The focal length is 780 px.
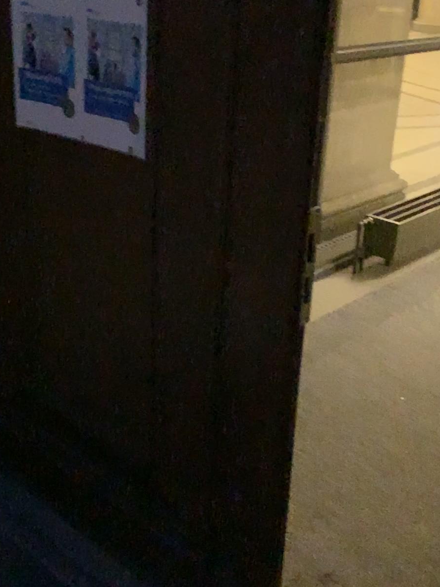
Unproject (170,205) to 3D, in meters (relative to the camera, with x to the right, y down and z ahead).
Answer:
(-0.09, -0.17, 1.50)

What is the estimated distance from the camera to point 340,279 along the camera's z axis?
4.15 metres

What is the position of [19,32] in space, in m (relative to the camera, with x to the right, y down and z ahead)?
(-0.44, -0.58, 1.68)

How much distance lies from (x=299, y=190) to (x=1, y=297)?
1.02m

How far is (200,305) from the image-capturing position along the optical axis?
1518 millimetres

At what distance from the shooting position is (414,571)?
2204mm

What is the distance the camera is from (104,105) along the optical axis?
1.57 meters

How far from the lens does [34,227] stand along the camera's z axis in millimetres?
1835

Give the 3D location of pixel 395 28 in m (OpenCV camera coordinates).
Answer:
(1.03, -1.54, 4.54)

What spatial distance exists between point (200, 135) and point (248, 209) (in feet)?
0.54

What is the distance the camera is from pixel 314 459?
2.66m

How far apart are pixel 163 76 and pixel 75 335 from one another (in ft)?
2.29

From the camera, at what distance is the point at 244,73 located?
130cm

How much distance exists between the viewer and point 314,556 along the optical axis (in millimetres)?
2227

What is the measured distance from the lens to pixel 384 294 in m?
3.99
